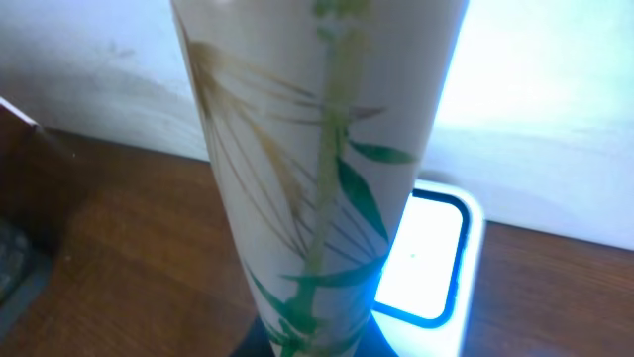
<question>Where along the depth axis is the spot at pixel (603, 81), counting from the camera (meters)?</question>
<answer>around 0.165 metres</answer>
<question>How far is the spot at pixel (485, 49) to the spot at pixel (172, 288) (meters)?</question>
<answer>around 0.363 metres</answer>
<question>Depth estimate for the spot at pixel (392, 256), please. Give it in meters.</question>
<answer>around 0.226 metres</answer>
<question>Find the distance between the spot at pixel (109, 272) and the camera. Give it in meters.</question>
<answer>around 0.392 metres</answer>
